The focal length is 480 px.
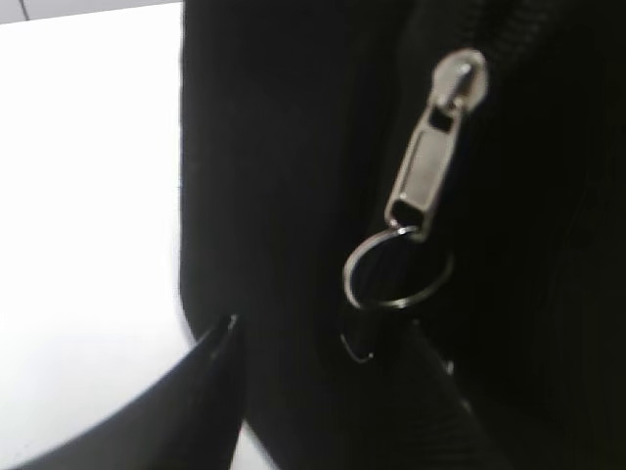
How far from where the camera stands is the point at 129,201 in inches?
9.53

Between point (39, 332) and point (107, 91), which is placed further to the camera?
point (107, 91)

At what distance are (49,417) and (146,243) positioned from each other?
0.08 metres

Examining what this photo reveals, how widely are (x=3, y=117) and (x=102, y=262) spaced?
13.2 centimetres

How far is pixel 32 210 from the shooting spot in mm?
232

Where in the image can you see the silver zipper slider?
[435,147]

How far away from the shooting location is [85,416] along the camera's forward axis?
0.560ft

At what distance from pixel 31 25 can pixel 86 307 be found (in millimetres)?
265

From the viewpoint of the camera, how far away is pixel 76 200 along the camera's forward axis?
23.9cm

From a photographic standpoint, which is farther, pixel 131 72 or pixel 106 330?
pixel 131 72

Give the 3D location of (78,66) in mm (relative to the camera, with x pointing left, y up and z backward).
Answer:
(157, 103, -322)

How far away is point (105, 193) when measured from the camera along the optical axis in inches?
9.60

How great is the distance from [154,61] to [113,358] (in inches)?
8.75

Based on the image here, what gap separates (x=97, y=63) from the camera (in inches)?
12.84

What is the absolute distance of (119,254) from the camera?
22.0 cm

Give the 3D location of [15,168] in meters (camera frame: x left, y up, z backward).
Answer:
(0.155, 0.027, -0.250)

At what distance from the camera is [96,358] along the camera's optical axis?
186 millimetres
